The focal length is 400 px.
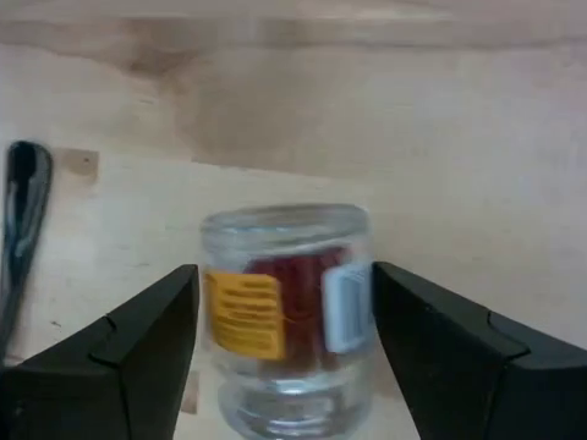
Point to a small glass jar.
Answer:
[286, 311]

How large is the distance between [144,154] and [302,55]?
0.06 meters

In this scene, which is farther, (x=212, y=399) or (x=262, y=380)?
(x=212, y=399)

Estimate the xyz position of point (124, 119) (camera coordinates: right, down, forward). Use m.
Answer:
(-0.057, -0.034, 0.128)

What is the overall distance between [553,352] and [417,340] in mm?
30

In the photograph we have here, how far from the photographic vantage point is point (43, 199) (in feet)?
0.45

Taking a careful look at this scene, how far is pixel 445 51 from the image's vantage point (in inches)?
4.21

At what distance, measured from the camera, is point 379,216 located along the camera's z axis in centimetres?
11.6

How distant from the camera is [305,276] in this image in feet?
0.27

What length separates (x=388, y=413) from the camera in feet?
0.40

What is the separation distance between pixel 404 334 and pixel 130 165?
3.88 inches

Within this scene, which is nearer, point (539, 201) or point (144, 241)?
point (539, 201)

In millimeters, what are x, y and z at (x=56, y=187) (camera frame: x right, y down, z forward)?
(-86, -12, 136)

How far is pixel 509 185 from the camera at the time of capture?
4.26 inches

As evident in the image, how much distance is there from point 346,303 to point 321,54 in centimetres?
7.0

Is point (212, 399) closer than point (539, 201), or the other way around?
point (539, 201)

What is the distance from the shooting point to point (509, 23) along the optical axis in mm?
103

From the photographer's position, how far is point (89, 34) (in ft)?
0.41
